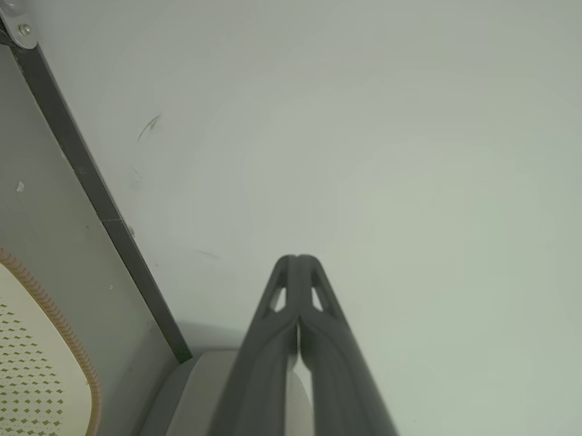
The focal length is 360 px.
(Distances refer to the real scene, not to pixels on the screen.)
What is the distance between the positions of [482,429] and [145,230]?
0.937 metres

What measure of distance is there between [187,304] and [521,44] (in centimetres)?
73.8

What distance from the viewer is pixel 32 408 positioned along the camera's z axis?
43.6 cm

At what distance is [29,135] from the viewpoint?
540mm

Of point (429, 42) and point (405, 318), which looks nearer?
point (429, 42)

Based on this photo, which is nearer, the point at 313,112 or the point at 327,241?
the point at 313,112

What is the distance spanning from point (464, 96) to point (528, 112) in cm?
9.4

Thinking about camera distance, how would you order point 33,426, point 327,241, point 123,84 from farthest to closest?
point 327,241 > point 123,84 > point 33,426

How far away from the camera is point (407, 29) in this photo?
1.462ft

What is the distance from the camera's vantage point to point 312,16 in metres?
0.453

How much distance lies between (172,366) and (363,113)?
28.32 inches

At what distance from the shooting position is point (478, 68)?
1.499 ft

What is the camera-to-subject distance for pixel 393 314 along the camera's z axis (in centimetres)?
70.5

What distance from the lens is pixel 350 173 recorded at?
56.0 centimetres

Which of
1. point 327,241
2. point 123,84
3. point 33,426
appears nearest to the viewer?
point 33,426

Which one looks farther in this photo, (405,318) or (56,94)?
(405,318)

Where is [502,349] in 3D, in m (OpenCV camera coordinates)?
(0.437, 0.272, 0.712)

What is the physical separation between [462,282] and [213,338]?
1.782 ft

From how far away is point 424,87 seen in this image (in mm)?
479

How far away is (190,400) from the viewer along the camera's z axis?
0.678 m

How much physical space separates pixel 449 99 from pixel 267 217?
1.111 ft

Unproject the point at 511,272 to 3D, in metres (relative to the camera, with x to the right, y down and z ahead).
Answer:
(0.396, 0.099, 0.619)

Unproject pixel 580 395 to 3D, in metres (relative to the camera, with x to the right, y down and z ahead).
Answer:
(0.660, 0.406, 0.763)
